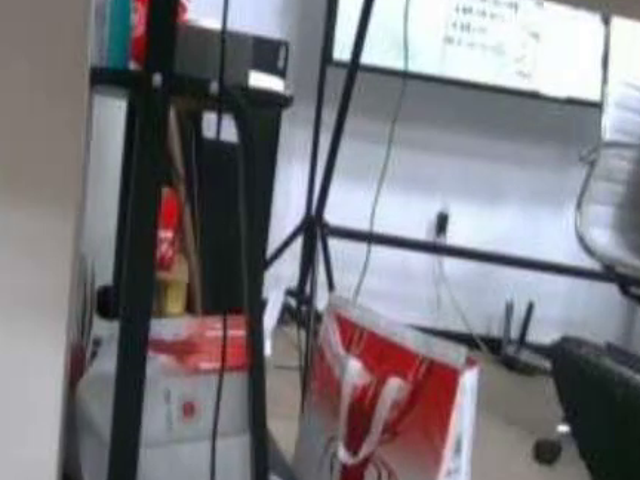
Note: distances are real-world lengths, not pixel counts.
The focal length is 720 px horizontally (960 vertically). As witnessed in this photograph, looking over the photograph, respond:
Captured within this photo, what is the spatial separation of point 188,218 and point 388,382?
1453 millimetres

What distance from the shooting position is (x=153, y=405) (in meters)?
0.953

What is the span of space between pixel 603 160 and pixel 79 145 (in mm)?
1592

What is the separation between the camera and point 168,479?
96.9cm

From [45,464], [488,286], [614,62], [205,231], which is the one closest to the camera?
[45,464]

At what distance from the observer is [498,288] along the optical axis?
3.198 meters

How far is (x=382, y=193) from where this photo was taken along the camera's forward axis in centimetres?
302.8

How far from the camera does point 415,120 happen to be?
3.024 metres

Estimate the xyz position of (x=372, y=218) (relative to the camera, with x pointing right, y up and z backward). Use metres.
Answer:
(0.197, 0.057, -3.019)

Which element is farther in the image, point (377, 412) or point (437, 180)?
point (437, 180)

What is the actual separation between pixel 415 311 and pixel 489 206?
0.443 m

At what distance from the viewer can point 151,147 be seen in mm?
884

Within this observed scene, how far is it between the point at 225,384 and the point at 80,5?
435 millimetres

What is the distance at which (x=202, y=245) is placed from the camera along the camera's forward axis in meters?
2.800

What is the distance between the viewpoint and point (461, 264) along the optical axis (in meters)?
3.136

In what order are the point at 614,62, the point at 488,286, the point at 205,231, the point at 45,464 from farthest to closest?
the point at 488,286, the point at 205,231, the point at 614,62, the point at 45,464

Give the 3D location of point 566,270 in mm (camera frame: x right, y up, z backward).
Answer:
(974, -104, -3144)

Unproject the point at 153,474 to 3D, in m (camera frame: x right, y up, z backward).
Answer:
(-0.230, -0.244, -0.961)

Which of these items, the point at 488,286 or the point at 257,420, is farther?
the point at 488,286

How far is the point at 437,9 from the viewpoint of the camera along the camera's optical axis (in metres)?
2.712

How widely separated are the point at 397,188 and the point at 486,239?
0.430 metres

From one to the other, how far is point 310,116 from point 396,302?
0.708 m

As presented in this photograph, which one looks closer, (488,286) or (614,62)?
(614,62)
